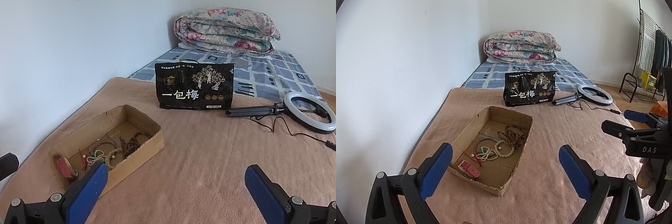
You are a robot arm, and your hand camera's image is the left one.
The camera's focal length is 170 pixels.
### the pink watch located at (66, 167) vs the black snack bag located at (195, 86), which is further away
Looks like the black snack bag.

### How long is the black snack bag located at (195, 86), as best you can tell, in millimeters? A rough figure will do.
About 236 mm, I think.

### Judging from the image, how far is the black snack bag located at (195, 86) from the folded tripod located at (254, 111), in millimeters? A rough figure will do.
That's roughly 199 mm.

